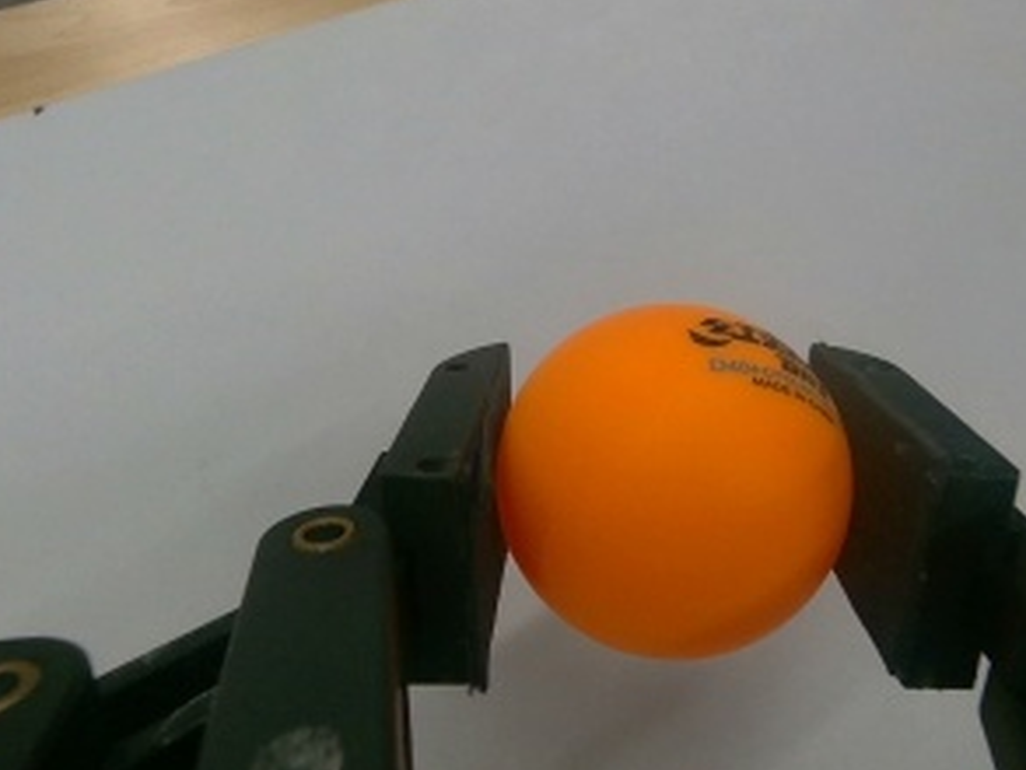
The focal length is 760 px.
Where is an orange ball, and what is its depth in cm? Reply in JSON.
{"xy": [677, 491], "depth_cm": 7.8}
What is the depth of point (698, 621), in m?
0.08
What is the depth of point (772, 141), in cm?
21.5
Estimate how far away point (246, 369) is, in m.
0.16
